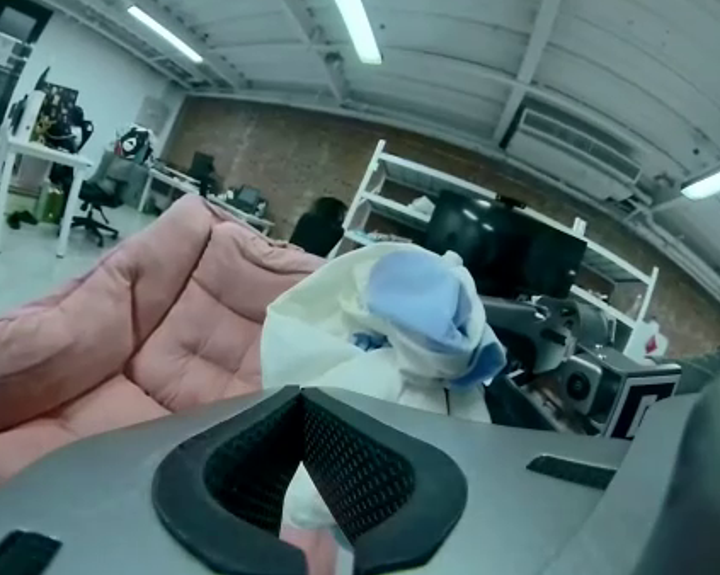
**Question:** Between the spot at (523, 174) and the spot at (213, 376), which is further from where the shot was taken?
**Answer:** The spot at (523, 174).

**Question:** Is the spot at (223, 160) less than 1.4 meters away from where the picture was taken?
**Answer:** No.

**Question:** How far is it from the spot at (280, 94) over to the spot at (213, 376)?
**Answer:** About 4.21 meters.

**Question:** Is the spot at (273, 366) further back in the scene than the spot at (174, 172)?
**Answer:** No.

